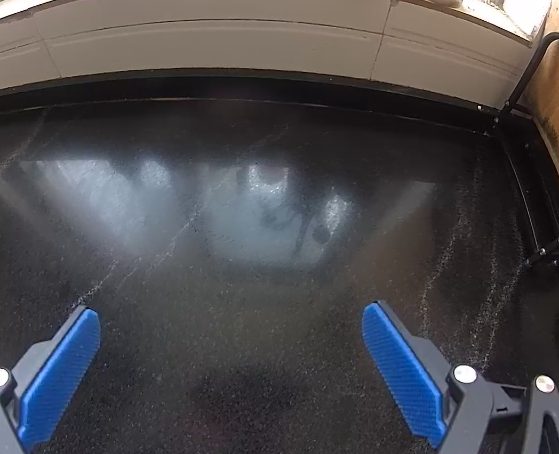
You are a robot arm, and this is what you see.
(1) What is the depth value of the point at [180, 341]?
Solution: Roughly 27.6 centimetres.
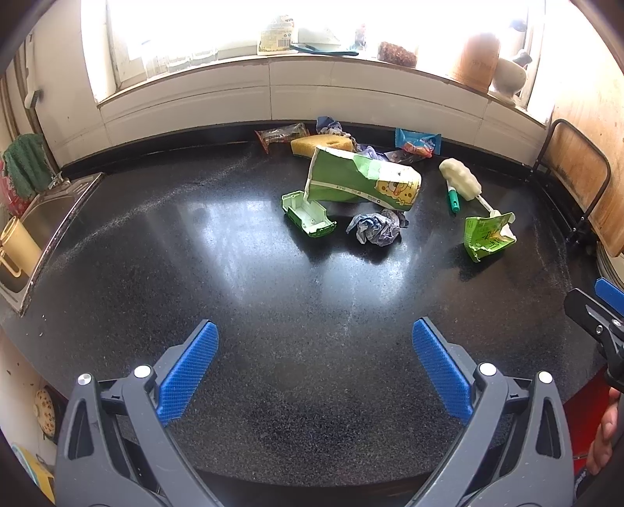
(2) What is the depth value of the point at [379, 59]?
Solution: Roughly 32.7 centimetres.
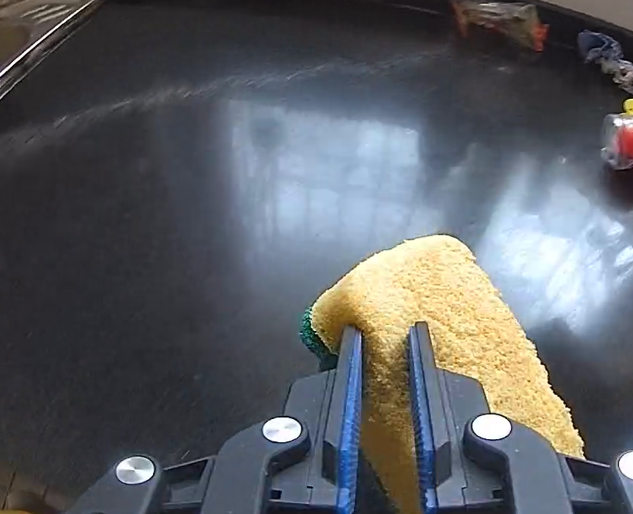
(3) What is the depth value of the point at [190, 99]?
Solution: Roughly 34.3 centimetres.
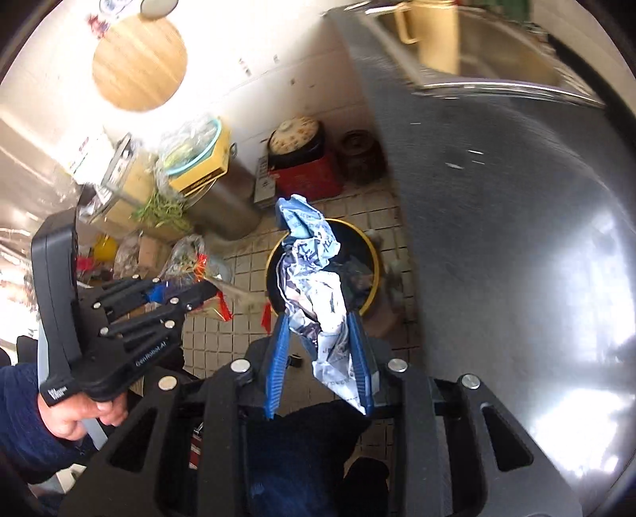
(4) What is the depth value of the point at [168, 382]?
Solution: Roughly 6.4 centimetres.
